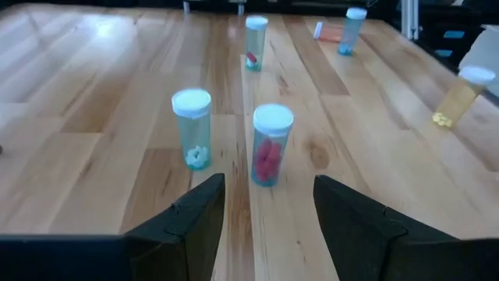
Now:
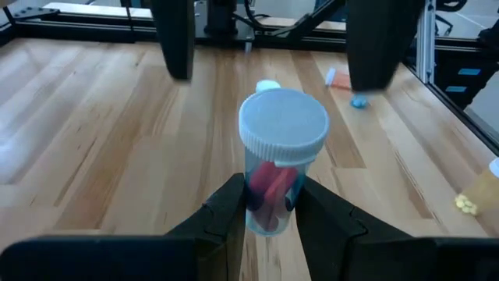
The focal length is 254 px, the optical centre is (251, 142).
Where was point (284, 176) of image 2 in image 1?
moved
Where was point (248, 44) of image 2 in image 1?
[240, 6]
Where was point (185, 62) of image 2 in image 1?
moved
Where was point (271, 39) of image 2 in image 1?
[263, 3]
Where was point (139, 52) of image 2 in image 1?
[137, 14]
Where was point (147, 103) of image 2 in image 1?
[145, 50]
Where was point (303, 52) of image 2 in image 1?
[294, 16]
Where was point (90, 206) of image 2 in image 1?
[91, 118]
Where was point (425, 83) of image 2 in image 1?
[409, 38]
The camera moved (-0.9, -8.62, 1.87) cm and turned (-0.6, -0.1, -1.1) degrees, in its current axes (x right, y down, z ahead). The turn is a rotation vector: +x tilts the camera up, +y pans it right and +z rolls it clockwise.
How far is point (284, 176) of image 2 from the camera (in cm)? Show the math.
In image 1: it moved, so can't triangulate
Depth by eye ~ 7.4 cm
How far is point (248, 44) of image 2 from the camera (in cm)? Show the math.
In image 1: (240, 6)
Lens distortion: small
Without the rotation = (240, 6) rotated by (0.6, 0.1, 1.1) degrees = (243, 2)
Parallax in y = 2 - 44 = -42 px
Pixels from centre = 2 - 142 = -140 px
Depth = (focal length * move down - pixels from centre * move ahead) / parallax = (254 * (-8.62) - (-140) * 1.87) / (-42) = (-2189.48 - (-261.8)) / (-42) = -1927.68 / (-42) = 45.9 cm
